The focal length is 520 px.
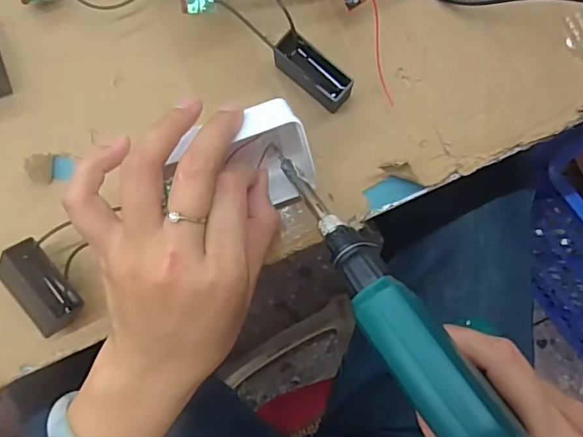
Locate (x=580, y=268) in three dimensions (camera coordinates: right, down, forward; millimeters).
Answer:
(472, 81, 826)

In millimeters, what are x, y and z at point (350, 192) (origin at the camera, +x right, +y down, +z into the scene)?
(37, -17, 314)

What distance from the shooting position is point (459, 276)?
0.453 metres

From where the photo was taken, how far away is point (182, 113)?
0.825ft

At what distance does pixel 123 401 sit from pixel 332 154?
17.7 cm

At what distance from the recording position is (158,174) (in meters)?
0.237

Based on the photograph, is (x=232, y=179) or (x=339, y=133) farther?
(x=339, y=133)

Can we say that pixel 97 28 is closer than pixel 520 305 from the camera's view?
Yes

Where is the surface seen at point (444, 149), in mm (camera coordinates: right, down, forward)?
(95, -43, 313)

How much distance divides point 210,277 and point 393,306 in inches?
3.17

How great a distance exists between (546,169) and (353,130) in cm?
45.8

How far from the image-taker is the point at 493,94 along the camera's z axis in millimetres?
317

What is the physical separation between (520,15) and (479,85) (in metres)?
0.055

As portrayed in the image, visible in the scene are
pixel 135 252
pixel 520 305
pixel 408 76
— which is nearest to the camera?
pixel 135 252

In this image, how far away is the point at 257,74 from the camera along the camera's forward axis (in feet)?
1.042

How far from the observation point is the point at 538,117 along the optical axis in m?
0.314

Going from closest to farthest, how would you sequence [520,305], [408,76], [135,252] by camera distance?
[135,252] < [408,76] < [520,305]

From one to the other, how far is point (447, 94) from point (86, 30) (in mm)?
226

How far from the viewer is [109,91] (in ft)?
1.036

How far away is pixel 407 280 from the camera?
476 mm

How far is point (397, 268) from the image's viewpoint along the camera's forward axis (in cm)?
48.3

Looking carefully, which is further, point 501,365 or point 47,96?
point 47,96
